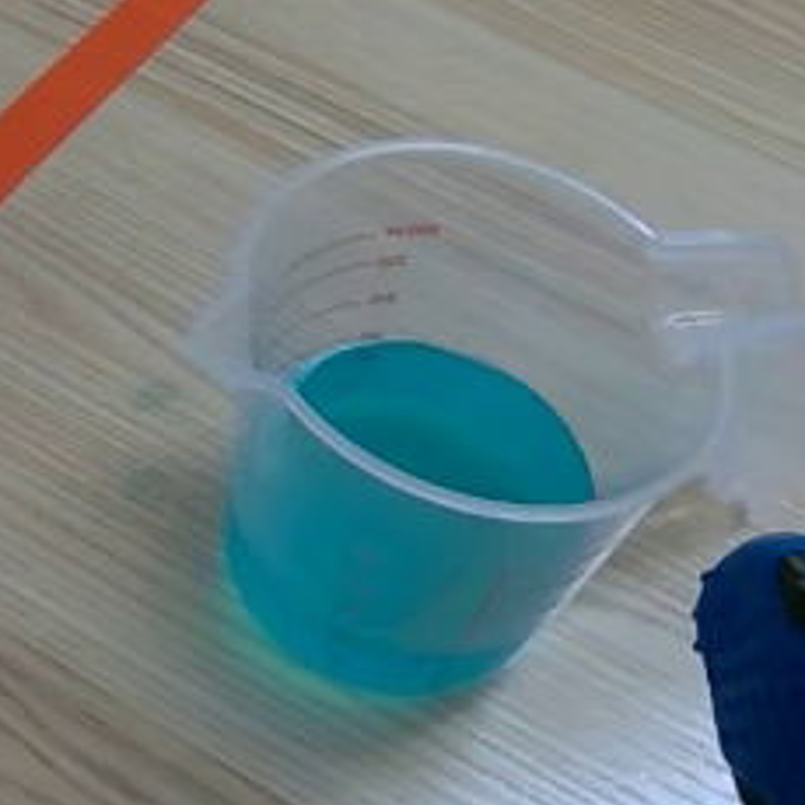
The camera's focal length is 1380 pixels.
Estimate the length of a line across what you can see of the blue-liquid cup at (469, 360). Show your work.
True size: about 9.3 cm
Opposite edges: (332, 158), (604, 558)
Apparent size = sqrt((604 - 332)^2 + (558 - 158)^2) = 484 px
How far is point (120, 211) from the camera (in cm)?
36.8
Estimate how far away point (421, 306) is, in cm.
30.1
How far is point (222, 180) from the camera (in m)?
0.377
